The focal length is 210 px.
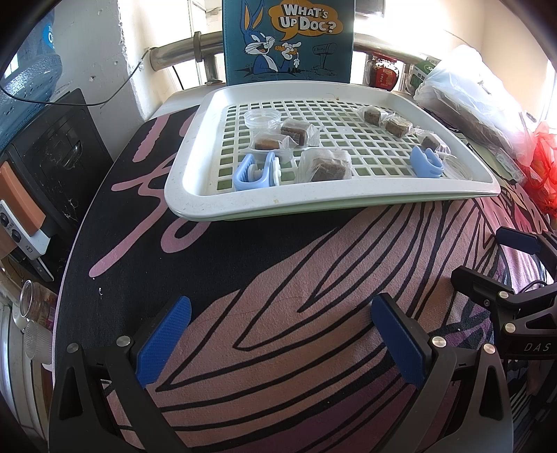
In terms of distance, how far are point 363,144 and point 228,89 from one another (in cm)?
20.4

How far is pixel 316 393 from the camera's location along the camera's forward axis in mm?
83

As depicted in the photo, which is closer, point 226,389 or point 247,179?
point 226,389

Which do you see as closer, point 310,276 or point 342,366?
point 342,366

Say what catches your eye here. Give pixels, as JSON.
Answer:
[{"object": "cartoon board", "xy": [288, 38]}, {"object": "plastic bags", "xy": [467, 91]}]

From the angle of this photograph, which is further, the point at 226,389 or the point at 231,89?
the point at 231,89

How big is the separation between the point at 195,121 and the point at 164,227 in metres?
0.110

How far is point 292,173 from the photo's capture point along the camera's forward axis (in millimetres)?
160

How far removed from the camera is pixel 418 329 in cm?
6.9

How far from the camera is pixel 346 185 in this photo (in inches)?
4.47

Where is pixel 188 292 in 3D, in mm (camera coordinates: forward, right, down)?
(116, -55, 35)

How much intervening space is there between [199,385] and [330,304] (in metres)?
0.085

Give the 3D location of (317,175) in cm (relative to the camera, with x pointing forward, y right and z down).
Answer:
(13.5, 2.5, -3.8)

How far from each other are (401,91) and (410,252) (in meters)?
0.576

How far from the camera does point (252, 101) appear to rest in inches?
10.35

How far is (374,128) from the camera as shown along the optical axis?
219mm

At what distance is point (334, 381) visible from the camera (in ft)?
0.284

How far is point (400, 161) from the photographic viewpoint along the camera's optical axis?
176 mm
